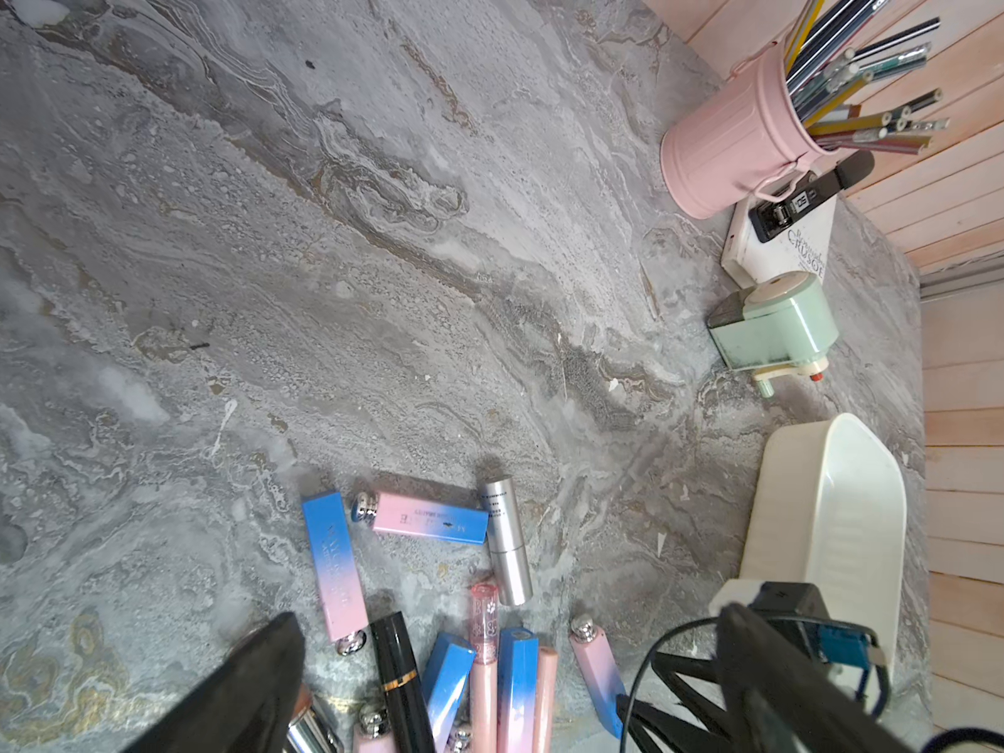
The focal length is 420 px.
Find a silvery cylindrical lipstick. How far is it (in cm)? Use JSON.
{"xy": [506, 539], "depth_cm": 26.4}
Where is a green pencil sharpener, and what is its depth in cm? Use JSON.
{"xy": [774, 331], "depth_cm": 35.5}
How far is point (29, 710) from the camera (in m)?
0.17
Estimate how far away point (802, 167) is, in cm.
34.0
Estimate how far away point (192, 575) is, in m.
0.20
